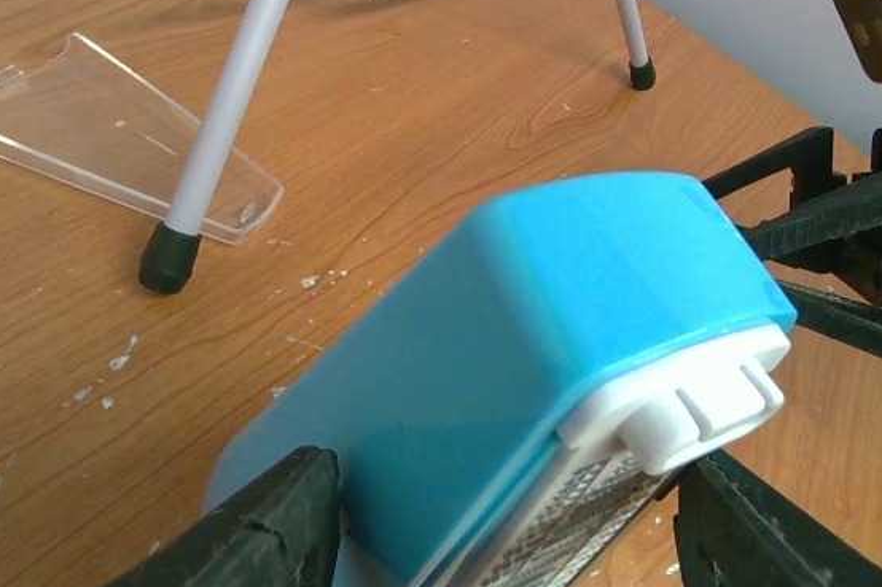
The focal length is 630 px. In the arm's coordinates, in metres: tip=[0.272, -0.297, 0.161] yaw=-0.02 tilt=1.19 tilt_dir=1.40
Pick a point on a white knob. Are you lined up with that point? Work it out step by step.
White knob: pixel (715, 408)
Where the gripper would land if lowered straight down: (506, 485)
Error right in the picture ≈ 0.009 m
Error up in the picture ≈ -0.005 m, after correcting for the viewing angle (in raw pixels, the point is above the landing spot)
Picture right, in the arm's axes = (cos(yaw), sin(yaw)) = (cos(-0.02), sin(-0.02)) = (1.000, -0.020)
Picture up, in the arm's axes = (-sin(yaw), cos(yaw)) = (0.020, 1.000)
Move = error right × picture right + error up × picture up = 0.009 × (1.000, -0.020) + (-0.005) × (0.020, 1.000) = (0.009, -0.005) m
Target = tip + move = (0.272, -0.297) + (0.009, -0.005) = (0.281, -0.302) m
Distance to move = √(0.009² + (-0.005)²) = 0.010 m
Lined up (within 0.02 m)? 0.010 < 0.02, so yes
